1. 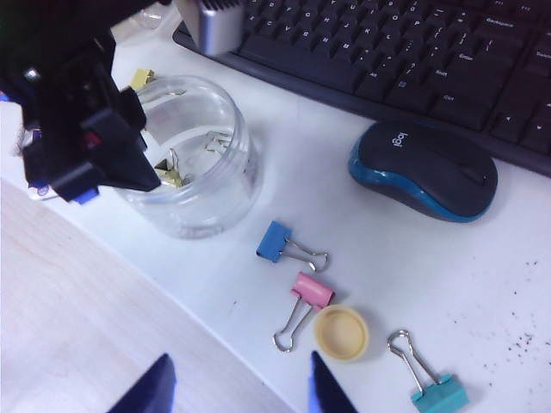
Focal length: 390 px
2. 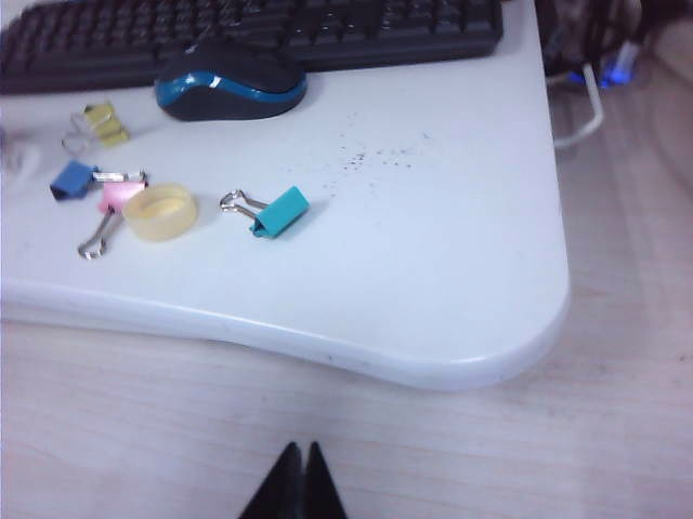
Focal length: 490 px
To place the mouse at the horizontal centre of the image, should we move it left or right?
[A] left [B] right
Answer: [B]
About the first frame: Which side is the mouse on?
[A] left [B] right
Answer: [B]
